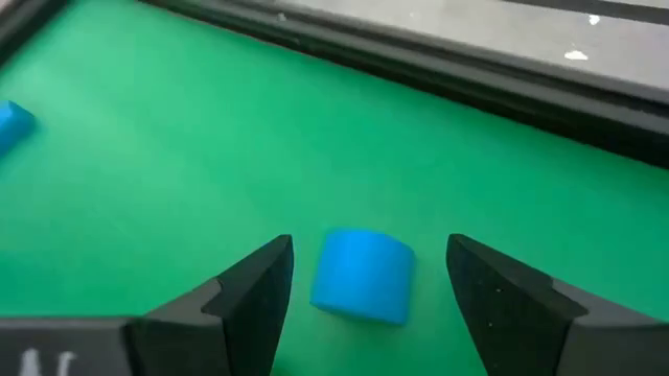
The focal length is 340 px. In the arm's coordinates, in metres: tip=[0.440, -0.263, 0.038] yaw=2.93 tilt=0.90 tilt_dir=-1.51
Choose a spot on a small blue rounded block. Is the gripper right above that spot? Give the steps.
Small blue rounded block: pixel (363, 274)
Spot straight below the gripper: (376, 257)
Error right in the picture ≈ -0.005 m
Error up in the picture ≈ -0.006 m
Picture right, in the arm's axes = (cos(yaw), sin(yaw)) = (cos(2.93), sin(2.93)) = (-0.978, 0.210)
Picture up, in the arm's axes = (-sin(yaw), cos(yaw)) = (-0.210, -0.978)
Move = error right × picture right + error up × picture up = -0.005 × (-0.978, 0.210) + (-0.006) × (-0.210, -0.978) = (0.006, 0.005) m
New position = tip + move = (0.440, -0.263) + (0.006, 0.005) = (0.446, -0.258) m
Distance to move = √(0.006² + 0.005²) = 0.008 m
Lined up (within 0.02 m)? 0.008 < 0.02, so yes
